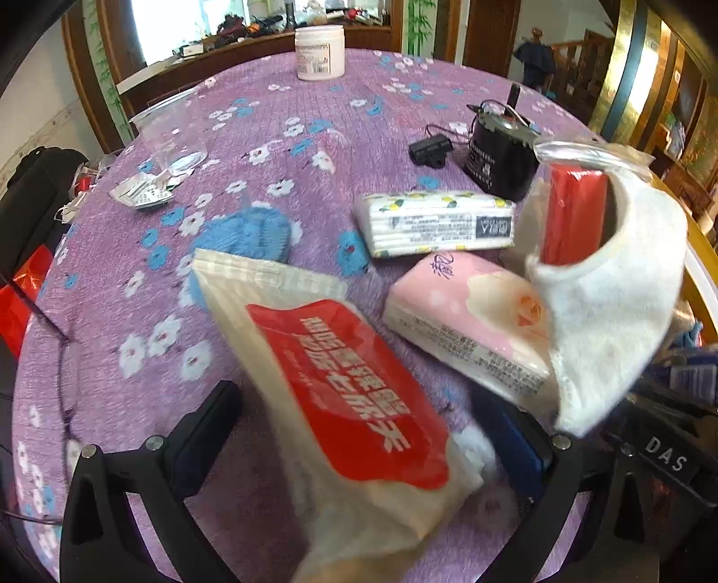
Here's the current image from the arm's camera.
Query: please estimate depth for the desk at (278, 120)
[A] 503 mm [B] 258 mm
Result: B
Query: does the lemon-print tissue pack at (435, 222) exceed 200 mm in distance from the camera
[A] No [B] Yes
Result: A
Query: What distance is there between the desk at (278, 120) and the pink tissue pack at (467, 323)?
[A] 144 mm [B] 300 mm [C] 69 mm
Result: B
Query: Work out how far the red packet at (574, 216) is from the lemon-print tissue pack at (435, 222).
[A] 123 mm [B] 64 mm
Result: B
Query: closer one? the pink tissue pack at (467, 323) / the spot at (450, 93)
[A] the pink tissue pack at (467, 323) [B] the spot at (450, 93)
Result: A
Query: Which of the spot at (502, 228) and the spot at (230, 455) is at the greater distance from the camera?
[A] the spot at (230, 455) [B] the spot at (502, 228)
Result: B
